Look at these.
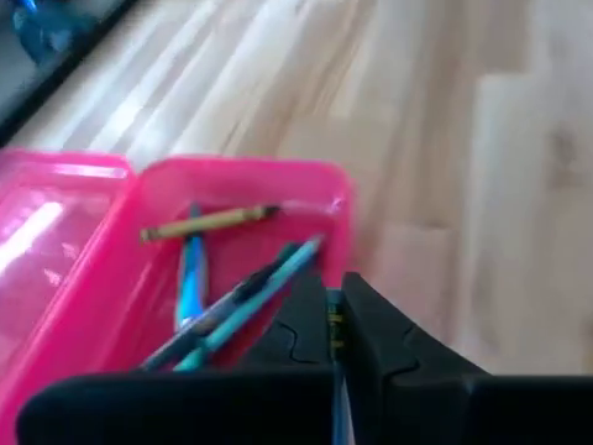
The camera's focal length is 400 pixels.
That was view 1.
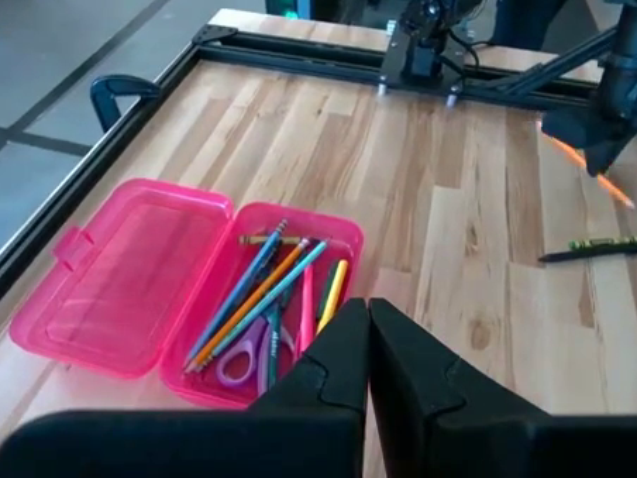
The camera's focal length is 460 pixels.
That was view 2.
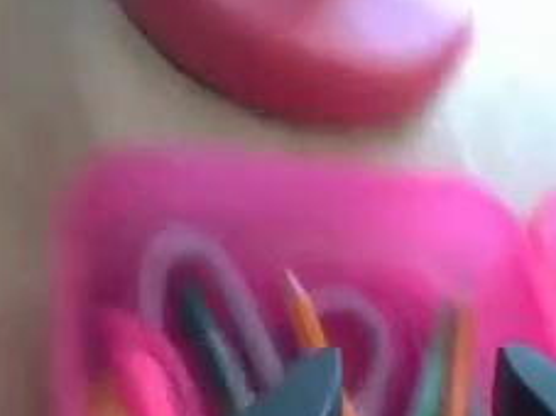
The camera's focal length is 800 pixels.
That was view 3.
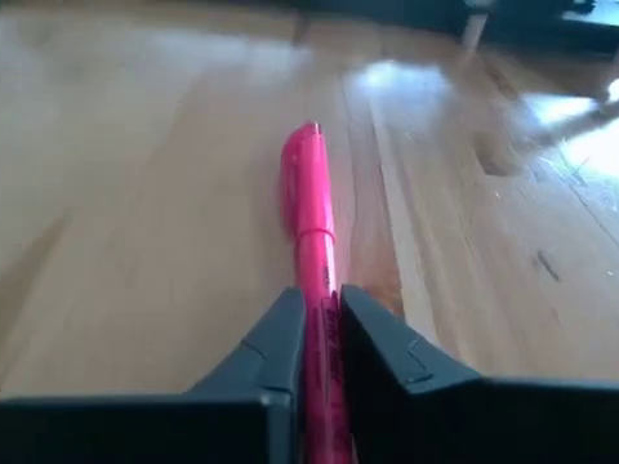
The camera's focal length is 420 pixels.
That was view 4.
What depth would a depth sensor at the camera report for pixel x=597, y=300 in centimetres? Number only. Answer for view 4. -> 10.9
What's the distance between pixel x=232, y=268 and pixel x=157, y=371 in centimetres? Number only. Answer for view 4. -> 2.9
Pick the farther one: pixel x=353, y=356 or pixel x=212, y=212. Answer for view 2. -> pixel x=212, y=212
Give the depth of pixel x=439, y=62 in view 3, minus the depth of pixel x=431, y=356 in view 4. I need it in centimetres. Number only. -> 22.7
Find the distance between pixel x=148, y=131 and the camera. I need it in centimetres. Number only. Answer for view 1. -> 35.7
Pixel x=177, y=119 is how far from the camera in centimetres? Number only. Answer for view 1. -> 35.8
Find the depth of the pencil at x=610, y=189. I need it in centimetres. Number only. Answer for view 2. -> 58.7
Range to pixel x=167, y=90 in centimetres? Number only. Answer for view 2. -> 70.5
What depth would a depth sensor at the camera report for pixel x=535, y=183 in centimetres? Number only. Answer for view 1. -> 23.6
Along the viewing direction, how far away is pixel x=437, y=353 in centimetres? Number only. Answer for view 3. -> 23.0
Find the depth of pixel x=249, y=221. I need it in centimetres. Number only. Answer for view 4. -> 10.7
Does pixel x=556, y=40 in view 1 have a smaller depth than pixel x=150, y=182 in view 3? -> no
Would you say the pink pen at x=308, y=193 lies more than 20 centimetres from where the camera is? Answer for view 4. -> no
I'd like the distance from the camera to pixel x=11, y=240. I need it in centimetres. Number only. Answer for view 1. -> 31.3
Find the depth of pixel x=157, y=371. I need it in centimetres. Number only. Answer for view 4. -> 7.4
